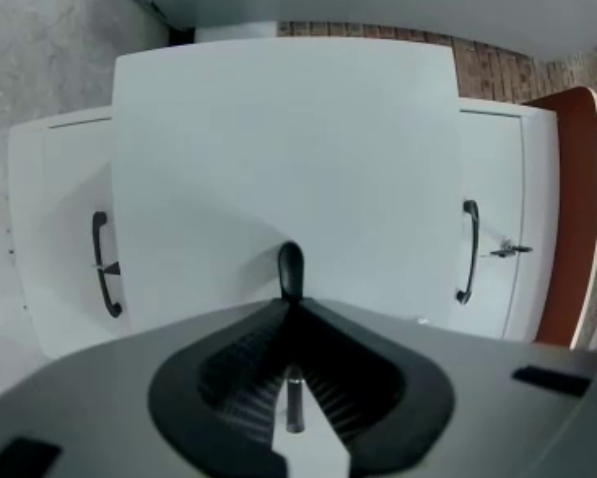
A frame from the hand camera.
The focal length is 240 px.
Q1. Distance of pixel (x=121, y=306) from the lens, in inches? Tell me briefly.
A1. Approximately 8.9 in.

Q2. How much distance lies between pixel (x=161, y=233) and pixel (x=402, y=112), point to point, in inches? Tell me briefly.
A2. They're about 5.4 in apart.

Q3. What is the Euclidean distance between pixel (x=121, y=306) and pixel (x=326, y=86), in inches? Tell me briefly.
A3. That's roughly 10.9 in.

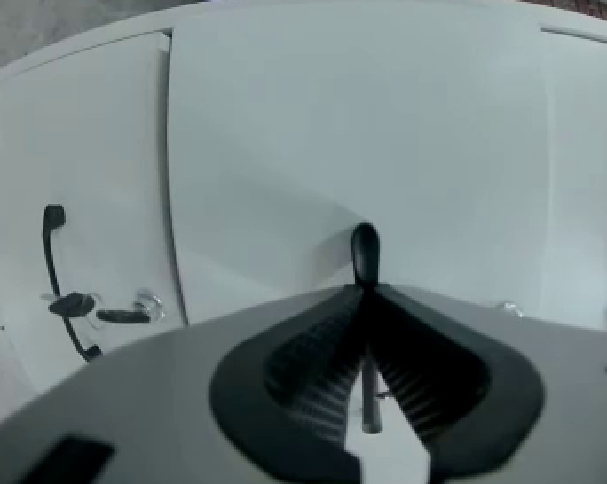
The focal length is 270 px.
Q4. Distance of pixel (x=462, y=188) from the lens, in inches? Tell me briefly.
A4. Approximately 4.1 in.

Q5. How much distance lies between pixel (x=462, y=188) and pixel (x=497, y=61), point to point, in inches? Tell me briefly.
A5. They're about 2.5 in apart.

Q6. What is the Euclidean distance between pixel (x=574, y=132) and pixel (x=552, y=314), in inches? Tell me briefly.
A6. That's roughly 4.4 in.

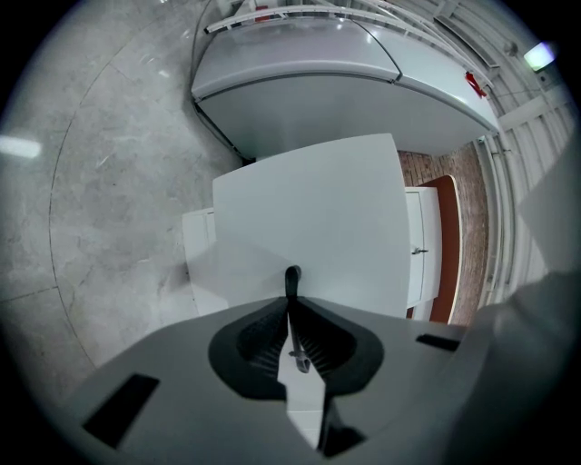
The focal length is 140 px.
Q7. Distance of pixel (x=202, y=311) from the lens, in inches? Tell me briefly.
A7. Approximately 12.3 in.

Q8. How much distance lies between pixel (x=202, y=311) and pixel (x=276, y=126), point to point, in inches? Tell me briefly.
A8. They're about 28.0 in apart.

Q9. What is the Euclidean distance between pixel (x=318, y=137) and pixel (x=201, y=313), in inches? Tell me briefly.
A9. That's roughly 33.6 in.

